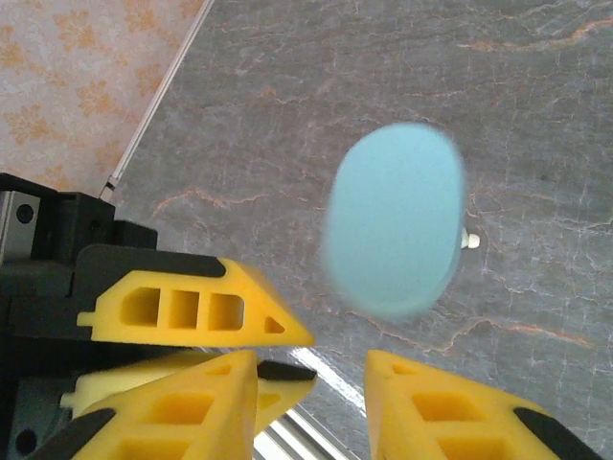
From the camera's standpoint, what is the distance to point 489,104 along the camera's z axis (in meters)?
0.34

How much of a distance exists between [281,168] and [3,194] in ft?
1.08

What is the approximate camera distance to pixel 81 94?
53.8 centimetres

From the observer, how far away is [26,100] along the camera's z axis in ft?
1.61

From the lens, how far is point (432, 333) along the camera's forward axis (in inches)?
12.93

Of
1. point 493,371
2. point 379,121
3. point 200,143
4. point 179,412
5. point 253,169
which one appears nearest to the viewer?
point 179,412

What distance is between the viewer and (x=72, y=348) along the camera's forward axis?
0.11 m

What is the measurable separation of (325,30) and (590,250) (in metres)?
0.35

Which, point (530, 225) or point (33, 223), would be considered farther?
point (530, 225)

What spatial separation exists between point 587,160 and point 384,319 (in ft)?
0.71

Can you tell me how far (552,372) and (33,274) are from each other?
33.6 centimetres

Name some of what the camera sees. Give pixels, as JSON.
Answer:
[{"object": "case", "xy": [395, 221]}]

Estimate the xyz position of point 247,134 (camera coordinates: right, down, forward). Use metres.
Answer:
(-0.077, -0.113, 0.459)

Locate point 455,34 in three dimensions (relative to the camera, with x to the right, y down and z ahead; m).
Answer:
(0.144, -0.190, 0.368)

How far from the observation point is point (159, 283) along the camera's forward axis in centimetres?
10.4

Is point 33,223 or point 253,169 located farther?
point 253,169

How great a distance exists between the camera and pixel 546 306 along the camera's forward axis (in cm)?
29.6

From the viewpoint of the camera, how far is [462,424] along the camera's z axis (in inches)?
2.32
